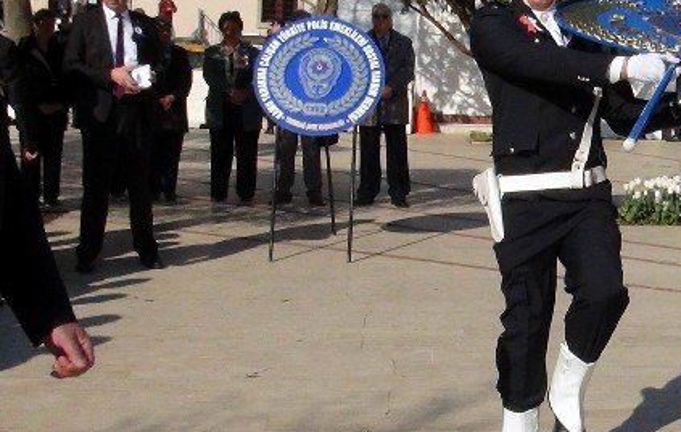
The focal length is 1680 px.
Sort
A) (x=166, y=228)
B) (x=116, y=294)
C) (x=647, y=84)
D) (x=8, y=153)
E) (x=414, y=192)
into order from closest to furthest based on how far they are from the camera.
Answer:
(x=8, y=153)
(x=647, y=84)
(x=116, y=294)
(x=166, y=228)
(x=414, y=192)

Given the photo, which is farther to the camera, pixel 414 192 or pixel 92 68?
pixel 414 192

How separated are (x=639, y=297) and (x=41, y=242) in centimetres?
728

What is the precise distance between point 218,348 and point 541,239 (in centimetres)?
340

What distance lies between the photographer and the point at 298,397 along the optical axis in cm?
798

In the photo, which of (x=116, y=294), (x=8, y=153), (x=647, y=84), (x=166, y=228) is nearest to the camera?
(x=8, y=153)

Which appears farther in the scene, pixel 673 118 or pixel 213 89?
pixel 213 89

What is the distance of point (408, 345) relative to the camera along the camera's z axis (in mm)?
9207

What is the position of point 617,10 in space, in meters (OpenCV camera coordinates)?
(1.06, -0.79, 6.42)

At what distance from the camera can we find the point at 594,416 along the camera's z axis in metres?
7.57

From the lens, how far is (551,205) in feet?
20.0

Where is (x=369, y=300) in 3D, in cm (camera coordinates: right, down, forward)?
(18, 54, 1066)

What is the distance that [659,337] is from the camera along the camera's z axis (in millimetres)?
9389

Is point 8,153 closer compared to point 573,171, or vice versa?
point 8,153

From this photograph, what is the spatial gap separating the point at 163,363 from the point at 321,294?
232cm

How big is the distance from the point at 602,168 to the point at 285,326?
3.93 m

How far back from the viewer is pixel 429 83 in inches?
1241

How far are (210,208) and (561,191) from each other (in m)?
9.93

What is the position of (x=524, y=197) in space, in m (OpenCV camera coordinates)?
(0.67, -0.07, 6.11)

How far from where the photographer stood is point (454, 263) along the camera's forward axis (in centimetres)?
1232

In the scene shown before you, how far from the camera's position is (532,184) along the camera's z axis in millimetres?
6097

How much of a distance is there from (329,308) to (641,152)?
1460 cm

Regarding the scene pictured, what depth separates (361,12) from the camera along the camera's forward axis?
98.3ft
